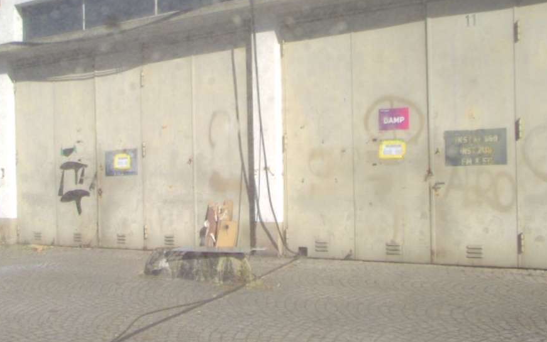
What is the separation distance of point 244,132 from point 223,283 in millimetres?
3314

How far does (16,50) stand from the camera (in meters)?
12.1

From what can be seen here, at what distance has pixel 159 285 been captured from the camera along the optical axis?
7437 mm

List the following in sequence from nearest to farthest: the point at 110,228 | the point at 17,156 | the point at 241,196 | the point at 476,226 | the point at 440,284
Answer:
the point at 440,284 → the point at 476,226 → the point at 241,196 → the point at 110,228 → the point at 17,156

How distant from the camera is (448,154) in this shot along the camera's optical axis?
29.3ft

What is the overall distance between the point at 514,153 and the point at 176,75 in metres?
5.42

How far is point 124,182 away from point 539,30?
6.90 m

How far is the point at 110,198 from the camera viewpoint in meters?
11.3

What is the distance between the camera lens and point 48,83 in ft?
39.1

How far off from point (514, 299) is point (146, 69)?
700 cm

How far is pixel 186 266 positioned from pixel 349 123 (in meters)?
3.36

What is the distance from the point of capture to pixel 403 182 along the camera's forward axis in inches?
360

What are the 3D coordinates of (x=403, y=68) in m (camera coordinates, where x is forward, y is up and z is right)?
(9.14, 1.39, 1.80)

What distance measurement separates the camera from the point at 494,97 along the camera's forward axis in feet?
28.5

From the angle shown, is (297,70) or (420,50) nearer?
(420,50)

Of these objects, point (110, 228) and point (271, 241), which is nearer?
point (271, 241)

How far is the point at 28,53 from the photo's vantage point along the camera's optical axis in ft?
39.2

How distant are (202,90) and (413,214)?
3.94 metres

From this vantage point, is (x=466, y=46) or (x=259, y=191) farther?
(x=259, y=191)

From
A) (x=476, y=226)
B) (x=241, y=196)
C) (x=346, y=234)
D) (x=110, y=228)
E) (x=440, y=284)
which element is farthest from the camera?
(x=110, y=228)

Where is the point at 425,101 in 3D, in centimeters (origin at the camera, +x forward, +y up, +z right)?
(900, 93, 207)

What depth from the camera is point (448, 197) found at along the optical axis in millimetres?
8921

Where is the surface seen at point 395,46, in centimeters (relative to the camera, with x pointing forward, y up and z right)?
(919, 171, 170)
